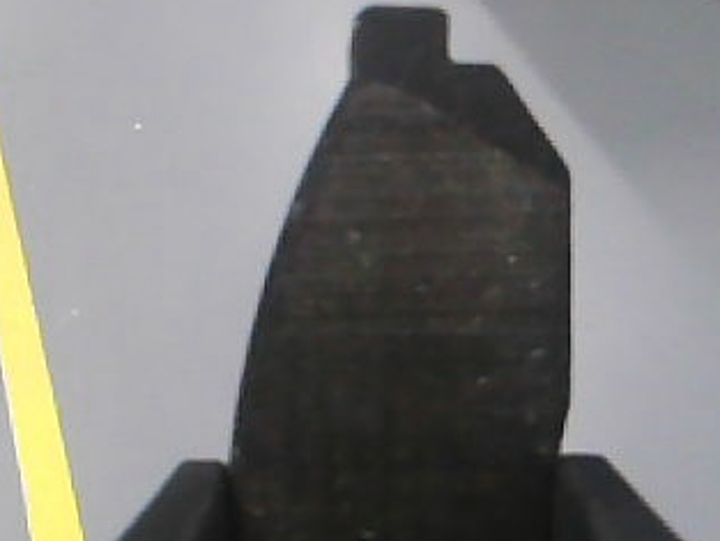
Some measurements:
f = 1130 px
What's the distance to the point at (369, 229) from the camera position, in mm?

116

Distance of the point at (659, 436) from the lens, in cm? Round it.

146

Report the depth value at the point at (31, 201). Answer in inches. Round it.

69

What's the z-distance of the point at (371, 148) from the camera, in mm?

117

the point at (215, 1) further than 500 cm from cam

No

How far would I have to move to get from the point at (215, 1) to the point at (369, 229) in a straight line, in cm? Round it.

222

